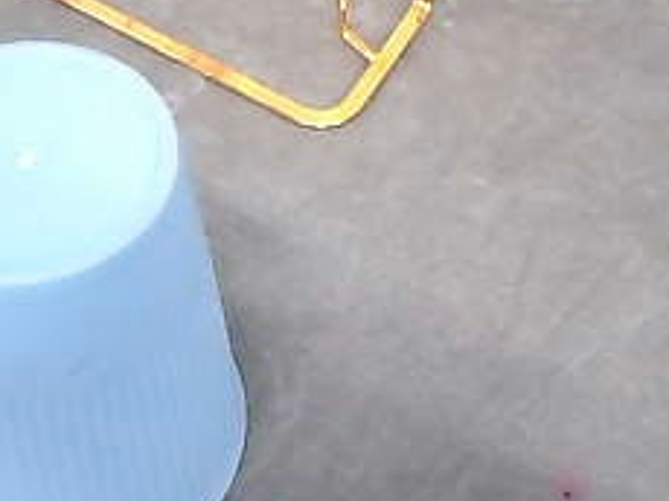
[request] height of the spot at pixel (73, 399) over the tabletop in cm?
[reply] 7.2 cm.
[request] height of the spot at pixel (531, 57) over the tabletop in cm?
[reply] 0.0 cm.
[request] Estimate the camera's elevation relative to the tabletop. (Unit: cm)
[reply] 30.0 cm.
